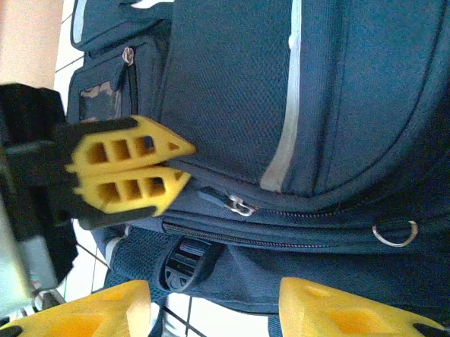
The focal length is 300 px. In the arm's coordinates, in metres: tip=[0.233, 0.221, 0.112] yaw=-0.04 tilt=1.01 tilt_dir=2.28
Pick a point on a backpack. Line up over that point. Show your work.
Backpack: at (293, 177)
Going straight down, the gripper lands at: (323, 276)
Offset right in the picture ≈ 0.003 m
Offset up in the picture ≈ 0.043 m
Picture right, in the arm's axes = (cos(yaw), sin(yaw)) = (cos(-0.04), sin(-0.04)) = (0.999, -0.040)
Picture up, in the arm's axes = (-sin(yaw), cos(yaw)) = (0.040, 0.999)
Move = offset right × picture right + offset up × picture up = 0.003 × (0.999, -0.040) + 0.043 × (0.040, 0.999) = (0.005, 0.043) m
Target = tip + move = (0.233, 0.221) + (0.005, 0.043) = (0.238, 0.264) m
Length of the move = √(0.005² + 0.043²) = 0.043 m
Lined up already (within 0.02 m)? 0.043 ≥ 0.02, so no
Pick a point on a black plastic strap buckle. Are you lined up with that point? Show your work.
Black plastic strap buckle: at (190, 262)
Going straight down, the gripper lands at: (323, 276)
Offset right in the picture ≈ -0.077 m
Offset up in the picture ≈ 0.005 m
Picture right, in the arm's axes = (cos(yaw), sin(yaw)) = (cos(-0.04), sin(-0.04)) = (0.999, -0.040)
Picture up, in the arm's axes = (-sin(yaw), cos(yaw)) = (0.040, 0.999)
Move = offset right × picture right + offset up × picture up = -0.077 × (0.999, -0.040) + 0.005 × (0.040, 0.999) = (-0.077, 0.008) m
Target = tip + move = (0.233, 0.221) + (-0.077, 0.008) = (0.156, 0.229) m
Length of the move = √((-0.077)² + 0.008²) = 0.077 m
Lined up (within 0.02 m)? 0.077 ≥ 0.02, so no
